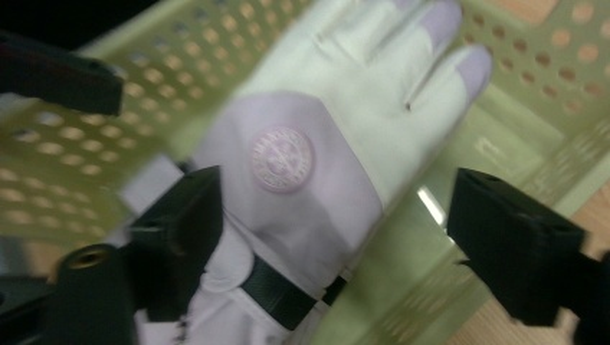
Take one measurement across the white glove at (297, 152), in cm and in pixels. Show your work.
True span ≈ 8.5 cm
Endpoints: (232, 101), (380, 218)
Span in pixels = sqrt((380 - 232)^2 + (218 - 101)^2) = 189 px
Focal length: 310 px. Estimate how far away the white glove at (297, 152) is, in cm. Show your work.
Distance from the camera = focal length * true span / span in pixels = 310 * 8.5 / 189 = 13.9 cm
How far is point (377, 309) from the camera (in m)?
0.17
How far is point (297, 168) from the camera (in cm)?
13.6
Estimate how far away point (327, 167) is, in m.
0.14
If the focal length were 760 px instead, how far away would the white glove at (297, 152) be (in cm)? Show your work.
Distance from the camera = focal length * true span / span in pixels = 760 * 8.5 / 189 = 34.2 cm
